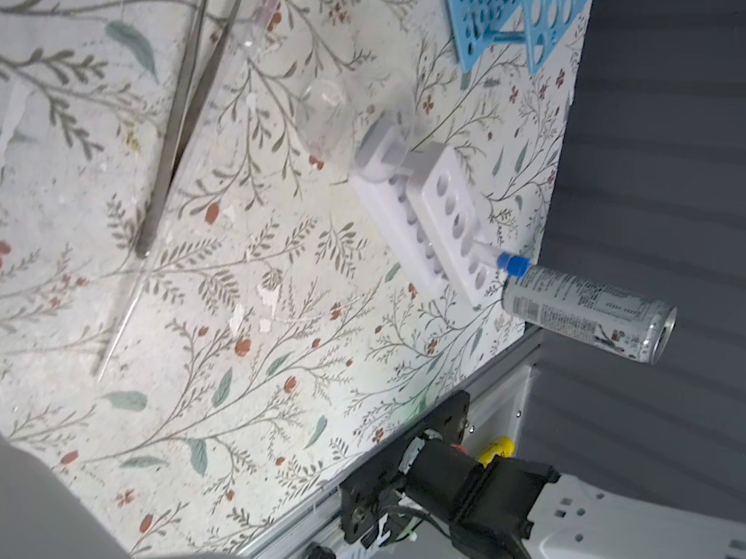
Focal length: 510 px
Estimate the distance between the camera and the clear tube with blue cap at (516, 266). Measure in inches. Roughly 13.0 inches
